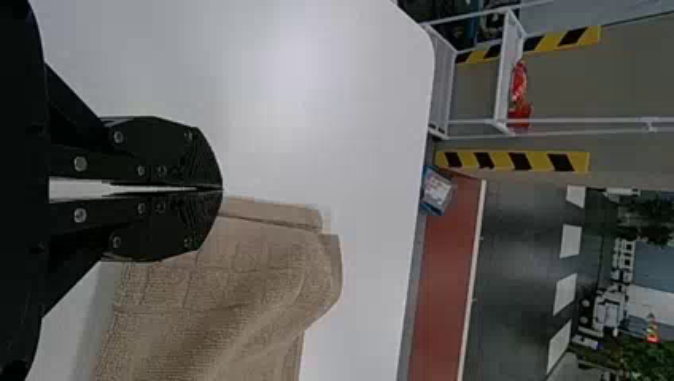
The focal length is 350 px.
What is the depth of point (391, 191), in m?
0.419
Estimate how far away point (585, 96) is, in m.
1.637
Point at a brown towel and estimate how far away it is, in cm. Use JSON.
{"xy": [218, 307], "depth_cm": 25.3}
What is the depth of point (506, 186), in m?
3.270
